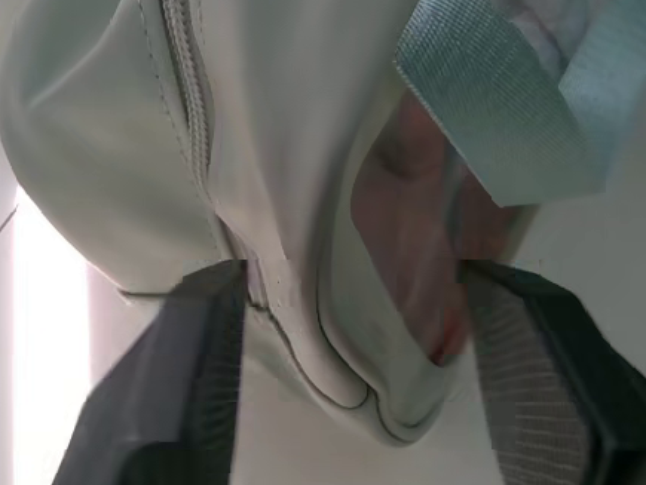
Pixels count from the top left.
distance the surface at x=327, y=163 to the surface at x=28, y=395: 208 mm.
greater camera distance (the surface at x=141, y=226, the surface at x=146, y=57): The surface at x=141, y=226.
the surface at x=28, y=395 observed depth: 236 mm.
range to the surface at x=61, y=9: 124 mm.
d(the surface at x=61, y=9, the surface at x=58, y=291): 165 mm.
